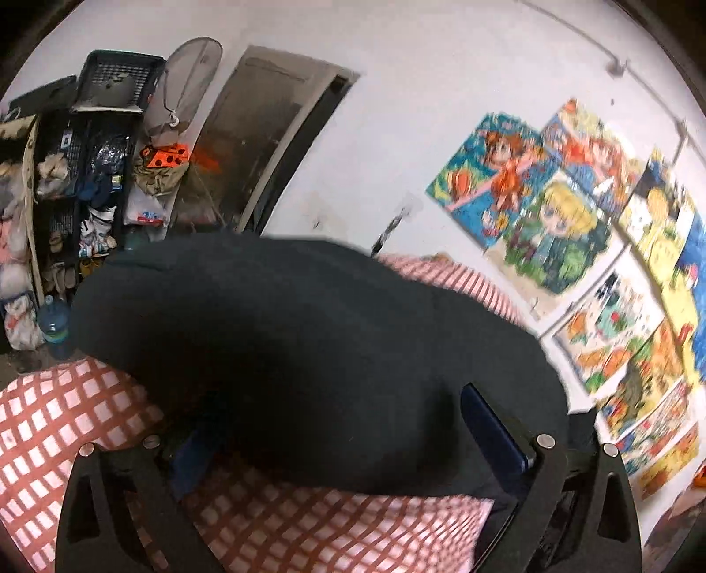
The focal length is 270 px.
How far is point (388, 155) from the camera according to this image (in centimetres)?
76.5

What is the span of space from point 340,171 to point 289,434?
93.0 cm

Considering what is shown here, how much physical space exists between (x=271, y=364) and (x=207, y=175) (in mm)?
1541

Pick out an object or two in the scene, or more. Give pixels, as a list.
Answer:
- red-checked pillow (331, 519)
- bed (66, 422)

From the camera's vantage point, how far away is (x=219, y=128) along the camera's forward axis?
1.097m

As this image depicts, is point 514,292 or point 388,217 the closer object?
point 514,292

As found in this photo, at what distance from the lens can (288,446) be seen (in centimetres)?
8.4

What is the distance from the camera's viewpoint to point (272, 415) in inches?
3.41

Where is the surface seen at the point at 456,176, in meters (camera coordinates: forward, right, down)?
(0.672, 0.308, -0.372)

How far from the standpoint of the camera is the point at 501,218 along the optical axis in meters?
0.631

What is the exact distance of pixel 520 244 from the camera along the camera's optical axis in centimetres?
61.7

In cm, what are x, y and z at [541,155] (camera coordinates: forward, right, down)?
(52.3, 52.9, -41.5)

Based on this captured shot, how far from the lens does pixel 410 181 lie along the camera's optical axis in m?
0.748

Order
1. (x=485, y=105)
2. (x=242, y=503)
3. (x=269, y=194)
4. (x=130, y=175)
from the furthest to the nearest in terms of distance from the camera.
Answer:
1. (x=130, y=175)
2. (x=269, y=194)
3. (x=485, y=105)
4. (x=242, y=503)

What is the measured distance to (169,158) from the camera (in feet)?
4.411

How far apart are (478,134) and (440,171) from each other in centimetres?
17.2

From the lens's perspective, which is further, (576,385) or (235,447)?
(576,385)

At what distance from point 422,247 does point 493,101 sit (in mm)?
529
